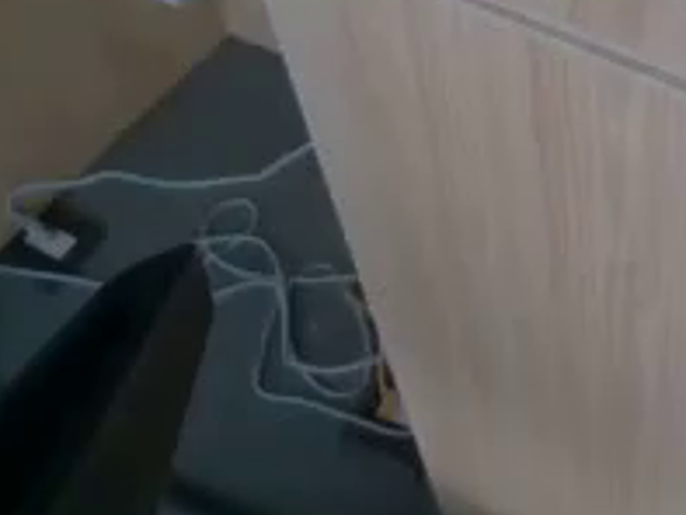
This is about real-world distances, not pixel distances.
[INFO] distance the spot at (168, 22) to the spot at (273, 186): 0.35 meters.
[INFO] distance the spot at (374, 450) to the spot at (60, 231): 0.52 meters.
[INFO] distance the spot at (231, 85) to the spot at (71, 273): 0.30 meters.
